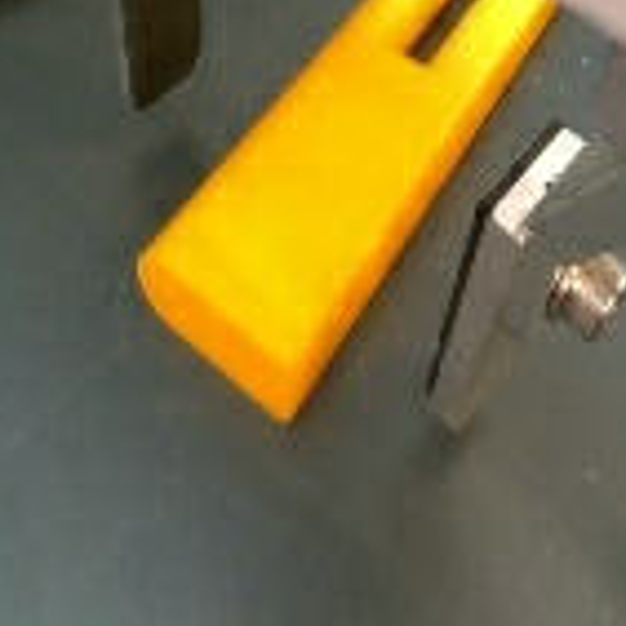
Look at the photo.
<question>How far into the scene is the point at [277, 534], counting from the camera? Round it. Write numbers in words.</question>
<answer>five inches</answer>
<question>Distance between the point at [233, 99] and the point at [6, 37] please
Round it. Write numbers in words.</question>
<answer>three inches</answer>
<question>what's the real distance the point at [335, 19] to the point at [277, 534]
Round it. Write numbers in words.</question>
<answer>five inches</answer>
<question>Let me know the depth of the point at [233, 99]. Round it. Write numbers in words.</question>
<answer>seven inches</answer>
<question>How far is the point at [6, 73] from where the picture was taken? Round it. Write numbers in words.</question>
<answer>seven inches</answer>
